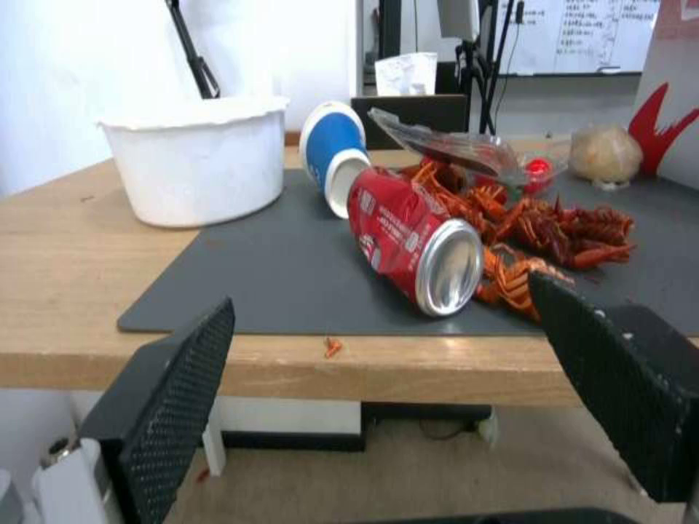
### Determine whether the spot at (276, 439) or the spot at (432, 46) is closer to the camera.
spot at (276, 439)

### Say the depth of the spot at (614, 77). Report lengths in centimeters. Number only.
257.9

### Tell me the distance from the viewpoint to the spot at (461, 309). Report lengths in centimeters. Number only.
25.7

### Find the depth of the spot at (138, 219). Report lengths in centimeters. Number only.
43.4

